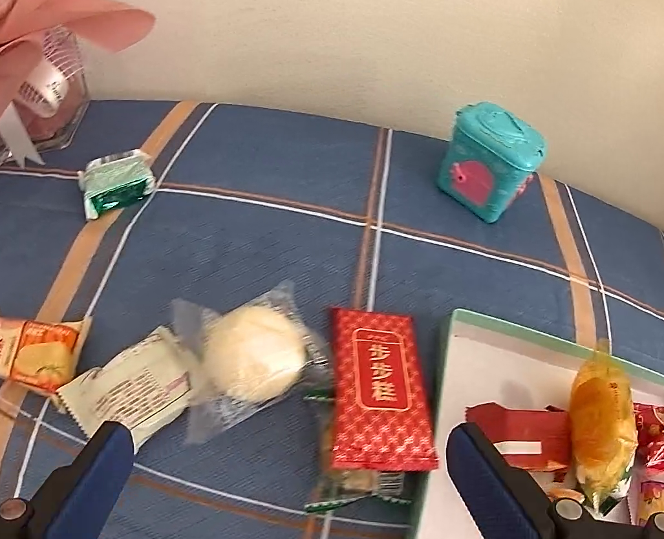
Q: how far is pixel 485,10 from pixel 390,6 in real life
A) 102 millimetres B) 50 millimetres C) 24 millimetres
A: A
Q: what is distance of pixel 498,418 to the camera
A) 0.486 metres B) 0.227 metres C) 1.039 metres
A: B
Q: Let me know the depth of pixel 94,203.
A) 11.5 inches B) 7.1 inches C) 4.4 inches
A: A
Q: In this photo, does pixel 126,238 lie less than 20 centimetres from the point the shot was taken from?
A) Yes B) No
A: B
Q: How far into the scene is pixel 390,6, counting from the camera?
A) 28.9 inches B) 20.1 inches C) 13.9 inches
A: C
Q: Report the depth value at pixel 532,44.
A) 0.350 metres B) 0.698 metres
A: A
